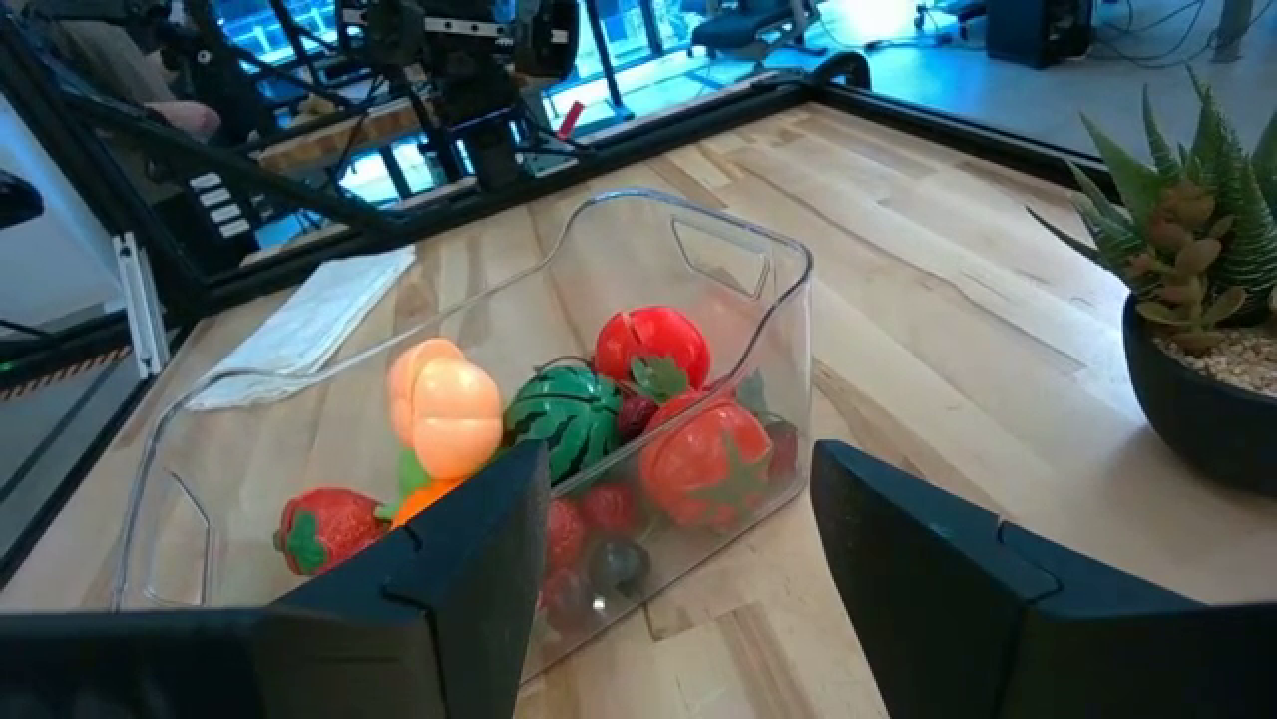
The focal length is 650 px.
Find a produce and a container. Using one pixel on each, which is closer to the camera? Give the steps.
Produce: pixel (649, 332), depth ≈ 33.2 cm
Container: pixel (228, 466), depth ≈ 43.3 cm
Compare the depths: 33.2 < 43.3
Closer: produce
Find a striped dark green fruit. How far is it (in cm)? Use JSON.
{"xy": [561, 412], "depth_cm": 29.2}
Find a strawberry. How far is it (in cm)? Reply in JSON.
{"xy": [330, 526], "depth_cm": 29.3}
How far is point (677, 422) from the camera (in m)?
0.23
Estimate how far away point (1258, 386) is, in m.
0.20
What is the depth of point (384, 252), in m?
0.72
